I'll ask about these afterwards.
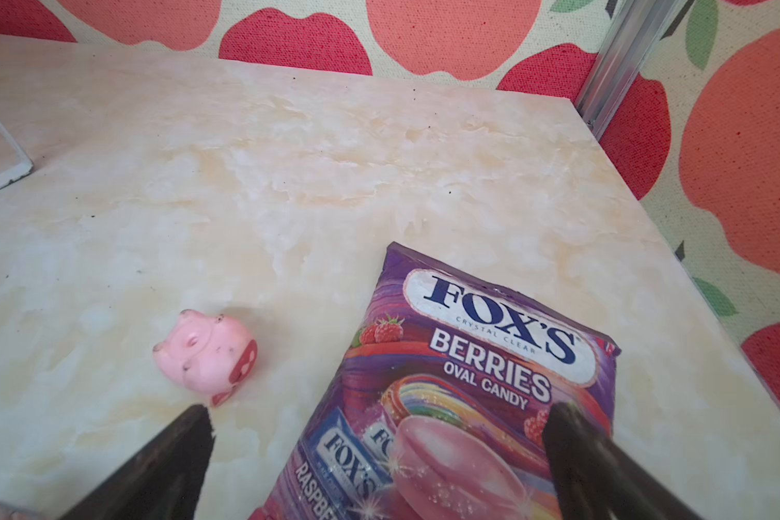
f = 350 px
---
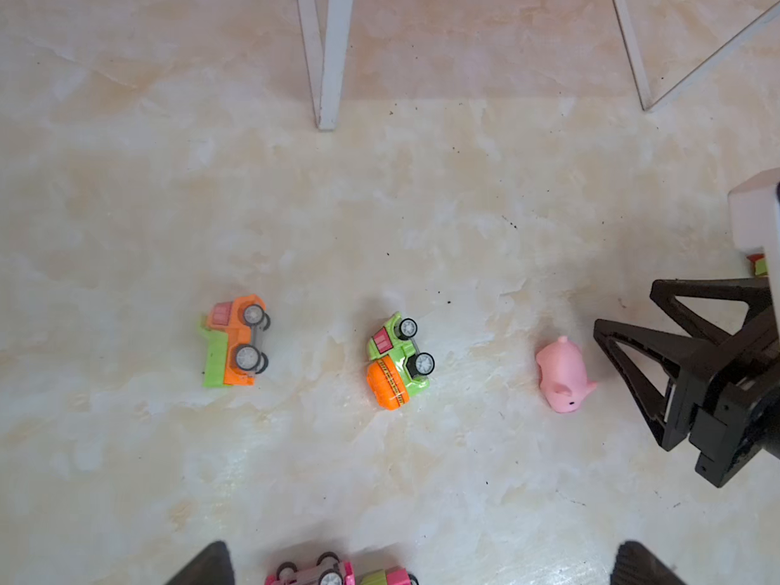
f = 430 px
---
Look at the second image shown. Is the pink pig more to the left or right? Right.
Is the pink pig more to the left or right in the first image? Left.
